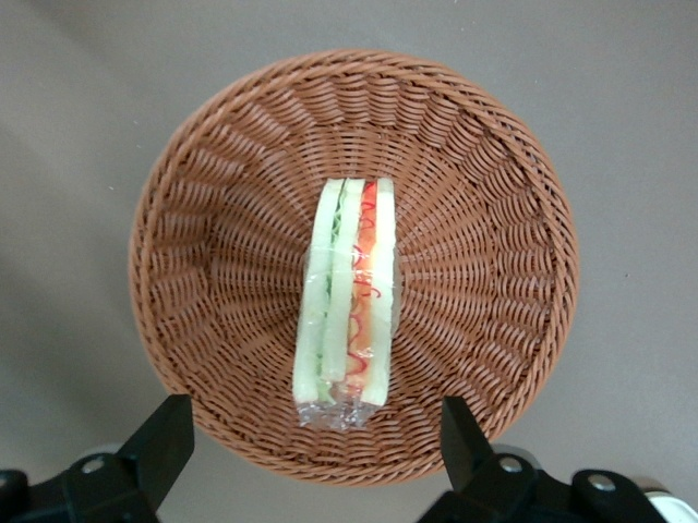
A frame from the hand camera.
Using clock directions with 12 straight ahead, is the round reddish-brown wicker basket @ [207, 218] nearer 3 o'clock or 9 o'clock for someone in front of the camera facing it?

3 o'clock.

If the image centre were the origin and the x-axis pointed right, would the round reddish-brown wicker basket @ [207, 218]'s x value be positive or negative?

Negative.

